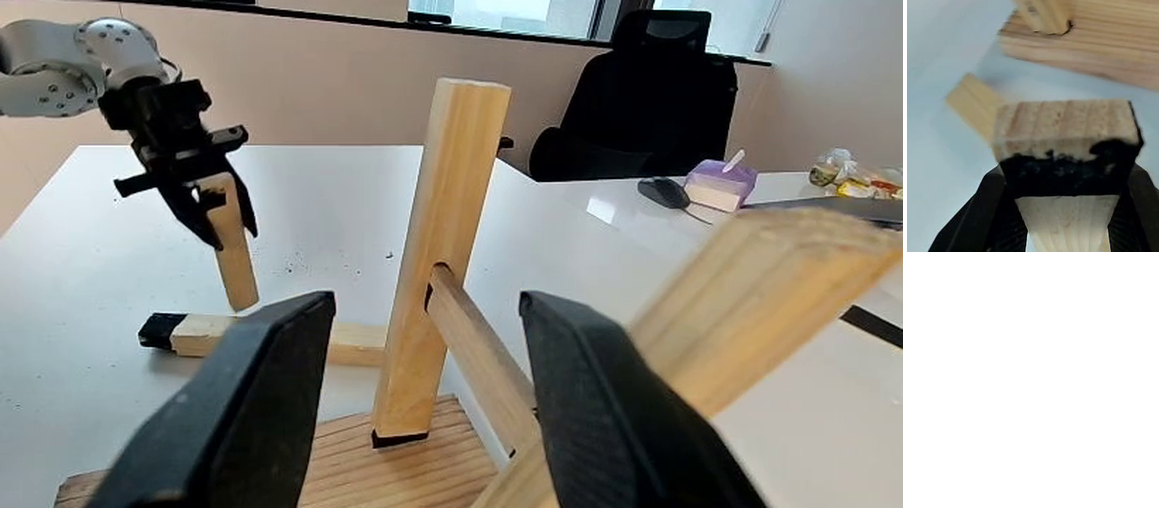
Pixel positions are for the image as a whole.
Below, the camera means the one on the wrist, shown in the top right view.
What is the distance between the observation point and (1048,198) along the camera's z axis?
66 millimetres

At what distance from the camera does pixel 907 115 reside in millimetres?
246

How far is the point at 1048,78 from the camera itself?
0.733 feet

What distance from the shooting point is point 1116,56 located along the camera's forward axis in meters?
0.195

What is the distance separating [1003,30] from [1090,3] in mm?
87

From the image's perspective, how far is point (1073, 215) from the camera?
0.073 metres

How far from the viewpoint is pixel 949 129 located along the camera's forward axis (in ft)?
0.732

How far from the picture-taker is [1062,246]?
3.73 inches

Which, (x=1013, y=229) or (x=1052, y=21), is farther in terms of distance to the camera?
(x=1052, y=21)

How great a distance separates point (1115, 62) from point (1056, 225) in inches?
6.17

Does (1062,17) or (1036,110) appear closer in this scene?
(1036,110)

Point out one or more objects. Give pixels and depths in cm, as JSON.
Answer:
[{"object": "short wooden crossbar", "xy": [1068, 236], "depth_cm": 8.6}]

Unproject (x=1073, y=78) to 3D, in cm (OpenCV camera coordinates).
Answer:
(3.7, -4.3, 21.7)

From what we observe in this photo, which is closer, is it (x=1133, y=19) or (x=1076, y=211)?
(x=1076, y=211)

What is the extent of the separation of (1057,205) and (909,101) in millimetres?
229

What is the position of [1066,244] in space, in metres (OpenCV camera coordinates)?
(0.013, 0.047, 0.092)

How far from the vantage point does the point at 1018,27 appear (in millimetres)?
238

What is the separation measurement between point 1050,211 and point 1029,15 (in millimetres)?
179
